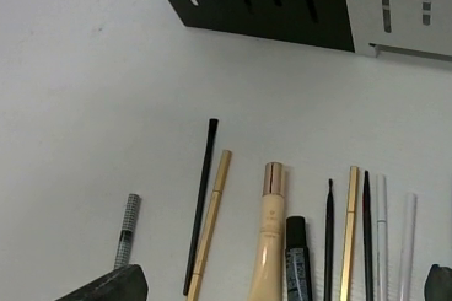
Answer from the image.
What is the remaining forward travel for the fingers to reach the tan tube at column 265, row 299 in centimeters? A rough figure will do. 11
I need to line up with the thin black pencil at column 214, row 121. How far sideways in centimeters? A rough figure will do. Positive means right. -6
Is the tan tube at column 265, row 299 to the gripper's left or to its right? left
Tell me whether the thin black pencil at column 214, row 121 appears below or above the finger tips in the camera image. above
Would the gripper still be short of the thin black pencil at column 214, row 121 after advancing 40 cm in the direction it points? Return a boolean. false
